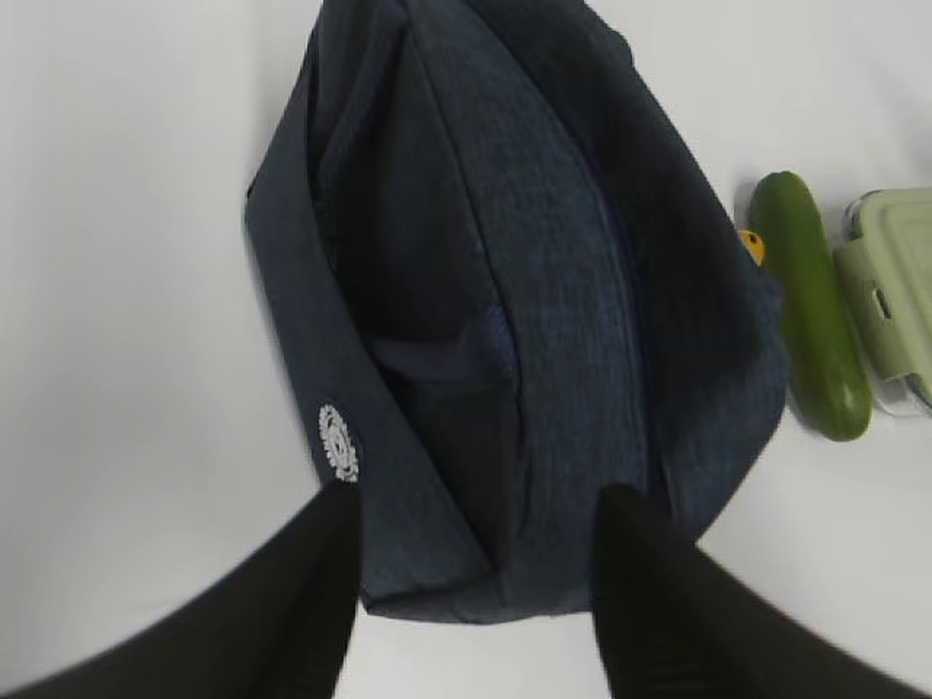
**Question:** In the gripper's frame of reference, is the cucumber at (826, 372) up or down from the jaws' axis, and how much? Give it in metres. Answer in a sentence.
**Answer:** For the arm to point straight at the cucumber at (826, 372), its up/down shift in gripper coordinates is 0.085 metres down.

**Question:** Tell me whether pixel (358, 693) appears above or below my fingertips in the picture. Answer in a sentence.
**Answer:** In the picture, pixel (358, 693) is below the fingertips.

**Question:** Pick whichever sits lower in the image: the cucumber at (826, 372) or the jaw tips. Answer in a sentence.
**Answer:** The jaw tips are lower in the image.

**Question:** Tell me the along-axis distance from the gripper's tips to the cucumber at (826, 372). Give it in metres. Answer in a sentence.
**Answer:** Ignoring sideways offset, the cucumber is ahead of the fingertips along the tool axis by 0.251 metres.

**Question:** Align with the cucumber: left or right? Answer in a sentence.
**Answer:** The side of the gripper that the cucumber is on is the right.

